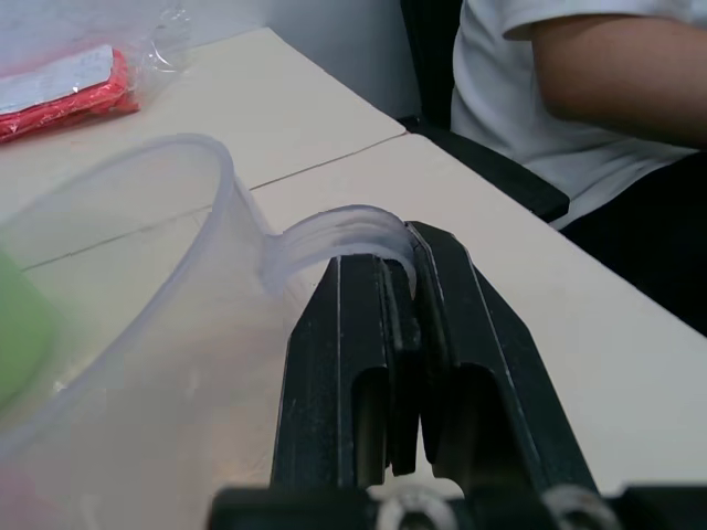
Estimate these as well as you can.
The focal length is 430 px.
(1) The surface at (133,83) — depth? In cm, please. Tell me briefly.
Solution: The surface at (133,83) has a depth from the camera of 46.4 centimeters.
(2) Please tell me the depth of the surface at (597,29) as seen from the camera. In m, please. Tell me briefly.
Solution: Along the camera's viewing axis, the surface at (597,29) is 0.377 meters out.
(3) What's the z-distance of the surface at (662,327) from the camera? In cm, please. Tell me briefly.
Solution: The z-distance from the camera to the surface at (662,327) is 16.1 centimeters.
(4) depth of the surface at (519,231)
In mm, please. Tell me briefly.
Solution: Measured from the camera, the surface at (519,231) is 223 millimeters away.
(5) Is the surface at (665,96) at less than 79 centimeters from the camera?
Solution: Yes.
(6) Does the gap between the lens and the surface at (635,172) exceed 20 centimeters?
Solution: Yes.
